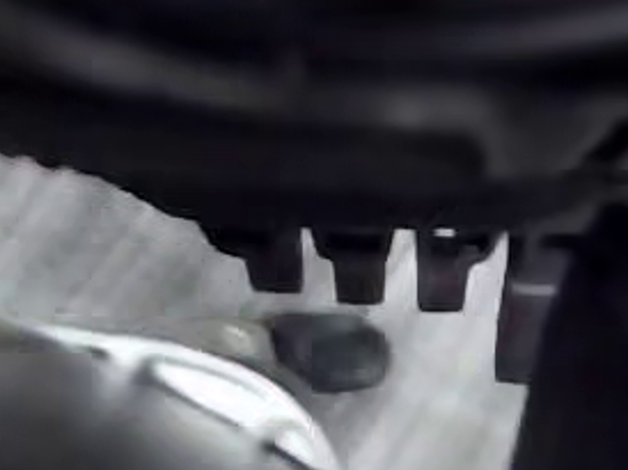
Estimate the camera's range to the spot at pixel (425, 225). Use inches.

2.6 in.

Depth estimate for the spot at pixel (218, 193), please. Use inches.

2.6 in.

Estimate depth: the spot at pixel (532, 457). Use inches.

2.1 in.

